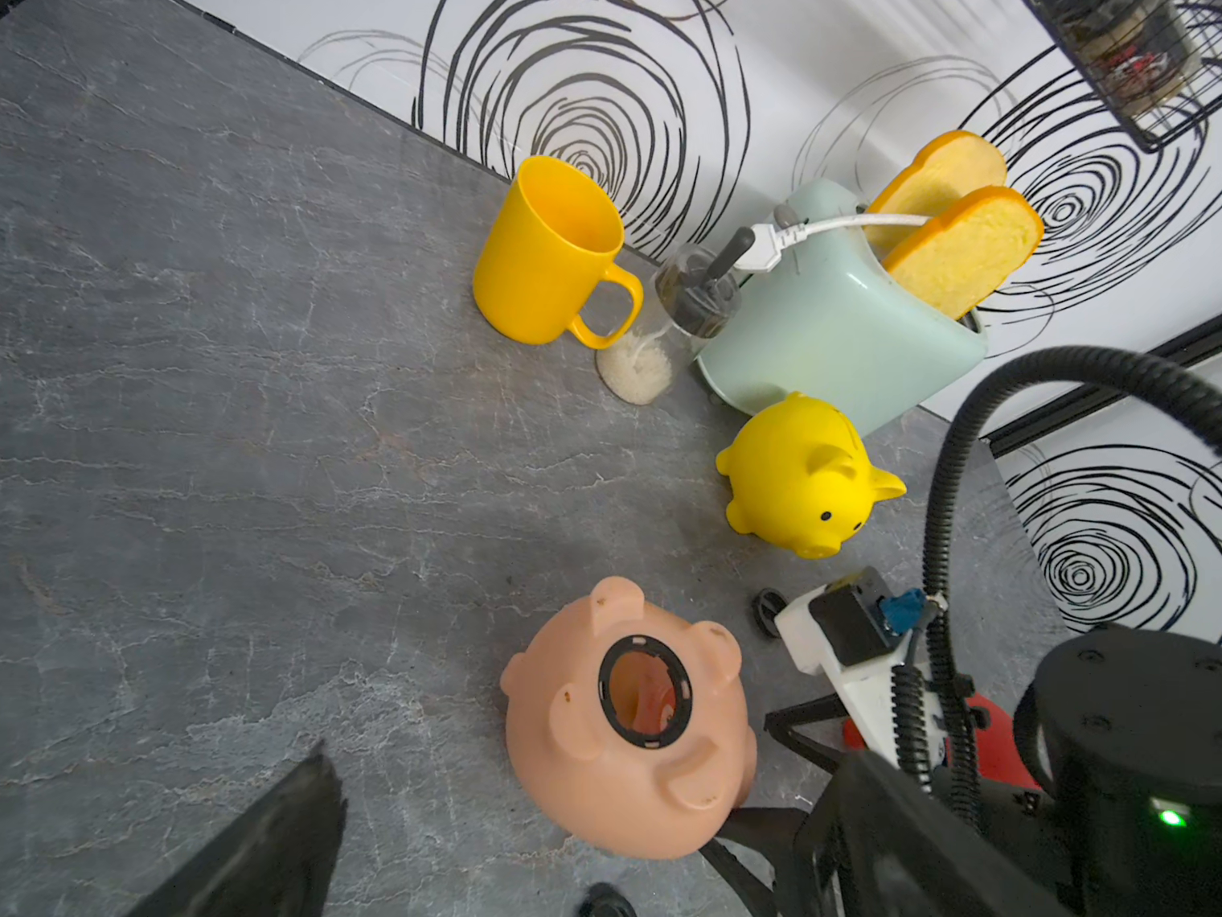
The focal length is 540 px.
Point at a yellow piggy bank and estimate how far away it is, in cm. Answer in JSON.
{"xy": [795, 463], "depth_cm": 39.6}
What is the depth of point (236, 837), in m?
0.072
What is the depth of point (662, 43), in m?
0.459
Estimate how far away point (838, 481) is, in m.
0.382
